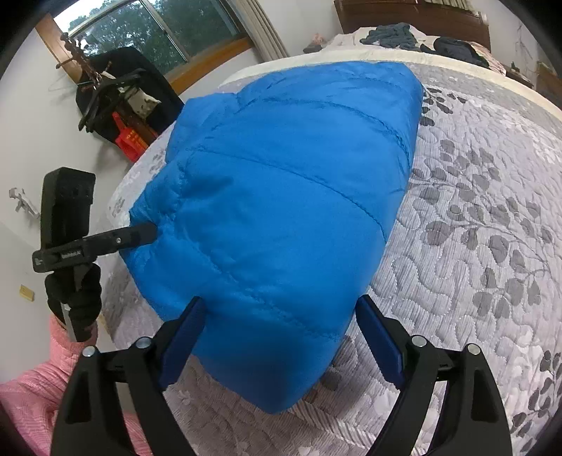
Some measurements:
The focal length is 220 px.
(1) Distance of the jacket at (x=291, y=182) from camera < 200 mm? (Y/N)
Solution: Y
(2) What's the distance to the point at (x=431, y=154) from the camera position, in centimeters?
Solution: Close to 19.1 cm.
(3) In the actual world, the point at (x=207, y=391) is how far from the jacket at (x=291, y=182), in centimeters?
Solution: I get 20.2 cm.
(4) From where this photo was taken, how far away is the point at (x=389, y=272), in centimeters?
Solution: It's about 16.0 cm away.
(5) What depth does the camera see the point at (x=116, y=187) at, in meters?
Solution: About 1.073 m.
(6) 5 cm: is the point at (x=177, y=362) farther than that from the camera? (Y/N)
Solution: Y
